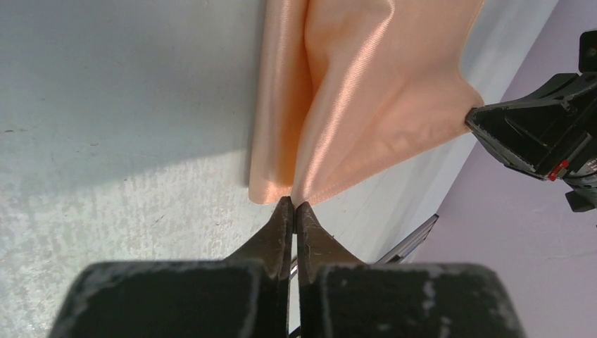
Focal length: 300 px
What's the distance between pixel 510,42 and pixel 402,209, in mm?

279 mm

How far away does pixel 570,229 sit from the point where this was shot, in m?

0.593 m

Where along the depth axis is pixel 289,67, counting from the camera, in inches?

5.2 in

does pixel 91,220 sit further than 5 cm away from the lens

yes

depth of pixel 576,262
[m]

0.597 m

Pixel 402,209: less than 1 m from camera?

yes

